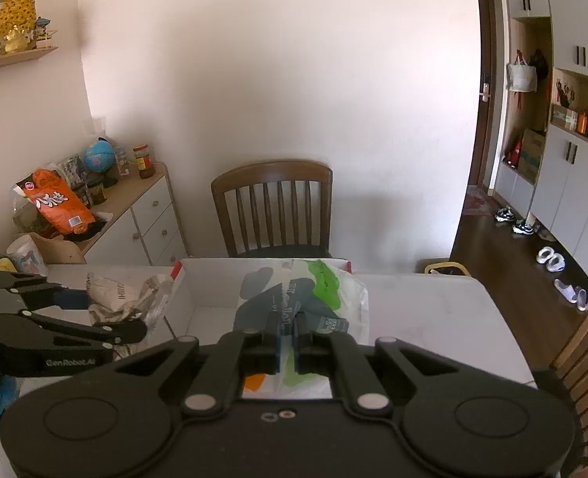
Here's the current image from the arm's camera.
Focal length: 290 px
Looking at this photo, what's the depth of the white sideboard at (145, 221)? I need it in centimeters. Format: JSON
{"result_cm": 98.3}

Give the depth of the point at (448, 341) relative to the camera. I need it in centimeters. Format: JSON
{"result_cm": 41.1}

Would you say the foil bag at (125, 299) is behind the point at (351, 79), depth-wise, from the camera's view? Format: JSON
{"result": false}

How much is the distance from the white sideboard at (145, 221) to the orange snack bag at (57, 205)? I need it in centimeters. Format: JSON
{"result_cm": 40.4}

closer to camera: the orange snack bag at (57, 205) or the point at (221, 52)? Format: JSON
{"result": "orange snack bag at (57, 205)"}

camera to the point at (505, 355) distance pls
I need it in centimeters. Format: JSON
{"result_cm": 36.4}

